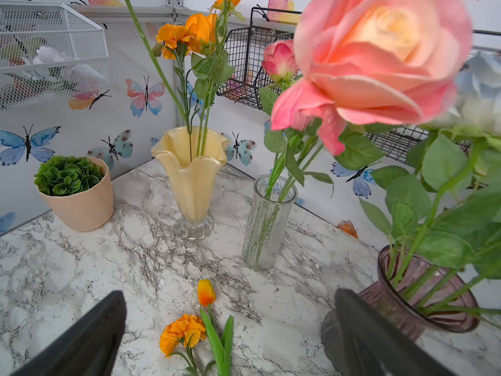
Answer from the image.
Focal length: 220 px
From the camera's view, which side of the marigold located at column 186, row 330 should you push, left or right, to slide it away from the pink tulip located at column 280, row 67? Right
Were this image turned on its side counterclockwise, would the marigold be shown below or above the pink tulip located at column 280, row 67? Below
